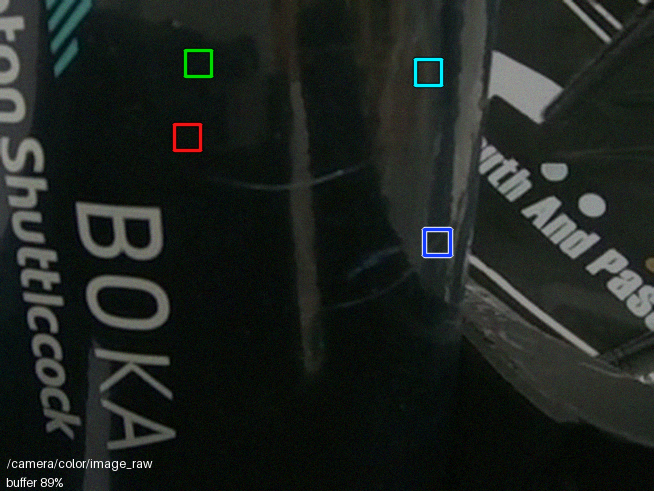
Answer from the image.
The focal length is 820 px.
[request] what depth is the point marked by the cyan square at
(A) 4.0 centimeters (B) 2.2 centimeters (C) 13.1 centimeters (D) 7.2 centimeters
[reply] (D)
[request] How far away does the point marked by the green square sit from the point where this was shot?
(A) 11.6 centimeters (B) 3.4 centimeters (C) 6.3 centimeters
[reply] (C)
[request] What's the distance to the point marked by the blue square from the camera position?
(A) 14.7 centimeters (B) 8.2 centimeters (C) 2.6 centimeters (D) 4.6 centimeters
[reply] (B)
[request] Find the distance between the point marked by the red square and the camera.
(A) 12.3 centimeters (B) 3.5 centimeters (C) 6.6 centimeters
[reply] (C)
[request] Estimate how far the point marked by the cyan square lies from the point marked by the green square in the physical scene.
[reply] 2.1 centimeters
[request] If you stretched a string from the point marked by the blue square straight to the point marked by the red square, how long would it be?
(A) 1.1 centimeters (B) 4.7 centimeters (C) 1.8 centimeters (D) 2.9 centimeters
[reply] (D)
